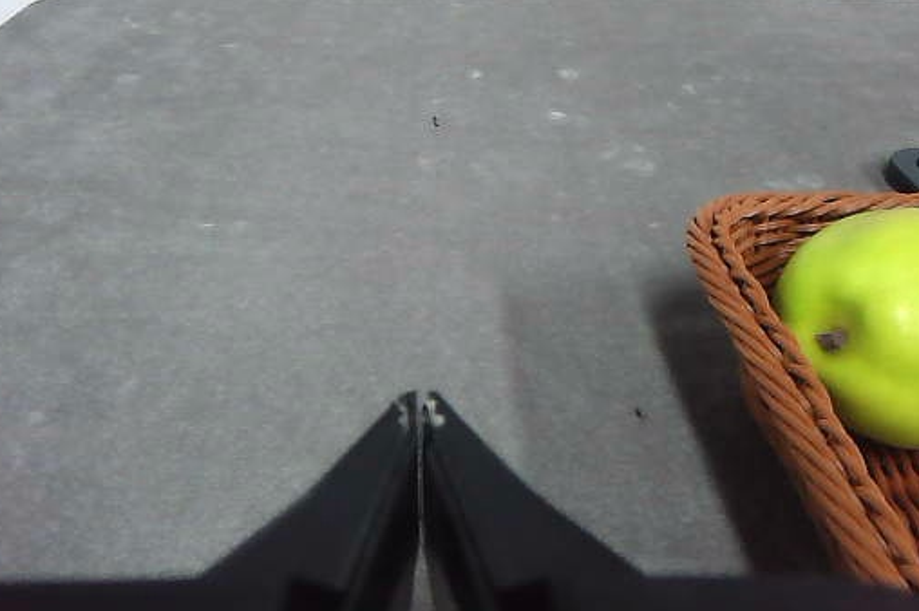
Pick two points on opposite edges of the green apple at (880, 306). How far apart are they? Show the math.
True span: about 6.9 cm
Edge pixels: (880, 212), (880, 440)
Span in the image = 440 - 212 = 228 px
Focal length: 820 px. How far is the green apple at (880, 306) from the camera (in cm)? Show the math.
Depth = focal length * true span / span in the image = 820 * 6.9 / 228 = 24.8 cm
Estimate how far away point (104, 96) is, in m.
0.525
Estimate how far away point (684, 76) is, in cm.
56.9
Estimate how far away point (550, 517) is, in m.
0.090
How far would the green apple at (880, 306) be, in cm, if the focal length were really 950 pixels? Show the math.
Depth = focal length * true span / span in the image = 950 * 6.9 / 228 = 28.8 cm
